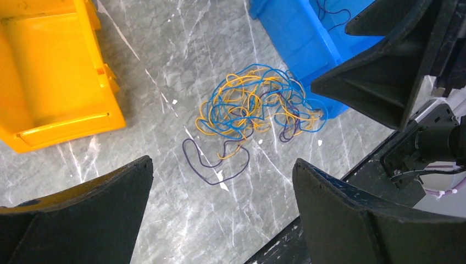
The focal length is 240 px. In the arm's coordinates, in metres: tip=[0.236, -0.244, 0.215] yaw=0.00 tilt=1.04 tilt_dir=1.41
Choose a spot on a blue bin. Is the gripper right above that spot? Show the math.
Blue bin: at (314, 49)
Spot straight below the gripper: (190, 162)
Gap right in the image ≈ 0.145 m
Gap up in the image ≈ 0.148 m
Image right, in the arm's axes = (cos(yaw), sin(yaw)) = (cos(0.00), sin(0.00)) = (1.000, 0.000)
Image up, in the arm's axes = (-sin(yaw), cos(yaw)) = (0.000, 1.000)
Move = gap right × image right + gap up × image up = 0.145 × (1.000, 0.000) + 0.148 × (0.000, 1.000) = (0.145, 0.148) m
Goal = tip + move = (0.236, -0.244) + (0.145, 0.148) = (0.381, -0.096) m
Length of the move = √(0.145² + 0.148²) = 0.207 m
Lined up (within 0.02 m)? 0.207 ≥ 0.02, so no
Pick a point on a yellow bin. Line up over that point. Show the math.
Yellow bin: at (59, 105)
Spot straight below the gripper: (190, 162)
Gap right in the image ≈ -0.172 m
Gap up in the image ≈ 0.071 m
Image right, in the arm's axes = (cos(yaw), sin(yaw)) = (cos(0.00), sin(0.00)) = (1.000, 0.000)
Image up, in the arm's axes = (-sin(yaw), cos(yaw)) = (0.000, 1.000)
Move = gap right × image right + gap up × image up = -0.172 × (1.000, 0.000) + 0.071 × (0.000, 1.000) = (-0.172, 0.071) m
Goal = tip + move = (0.236, -0.244) + (-0.172, 0.071) = (0.064, -0.173) m
Length of the move = √((-0.172)² + 0.071²) = 0.186 m
Lined up already (within 0.02 m)? 0.186 ≥ 0.02, so no
